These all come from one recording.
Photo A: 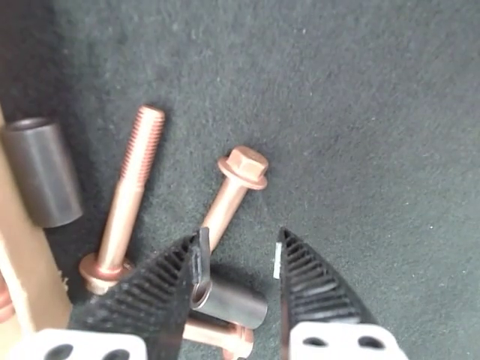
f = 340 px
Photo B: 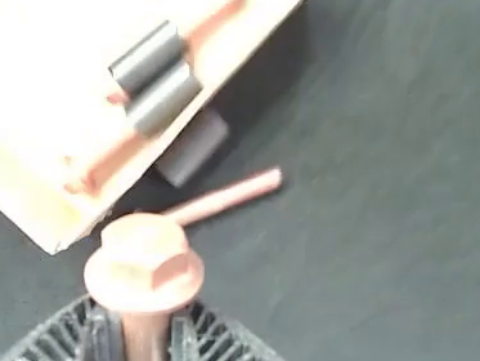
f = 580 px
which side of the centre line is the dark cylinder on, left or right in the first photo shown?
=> left
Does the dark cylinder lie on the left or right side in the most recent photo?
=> left
